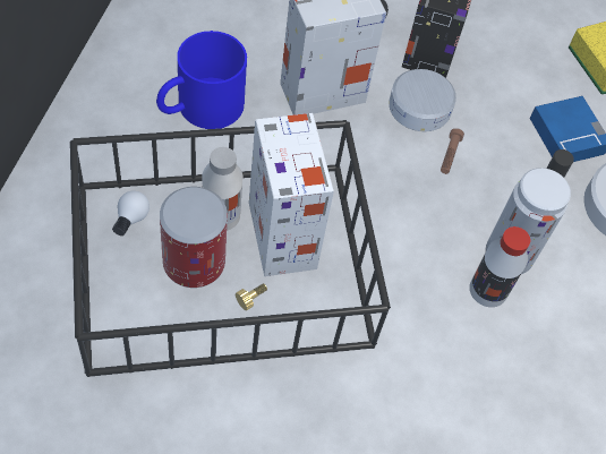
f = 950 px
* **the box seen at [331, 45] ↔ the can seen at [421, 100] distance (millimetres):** 162
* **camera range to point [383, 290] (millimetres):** 1012
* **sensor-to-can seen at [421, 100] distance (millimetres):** 1241
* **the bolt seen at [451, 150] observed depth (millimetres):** 1229
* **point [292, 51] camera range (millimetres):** 1184
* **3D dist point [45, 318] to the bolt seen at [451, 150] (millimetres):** 547
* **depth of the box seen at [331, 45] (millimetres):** 1149
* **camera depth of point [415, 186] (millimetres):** 1212
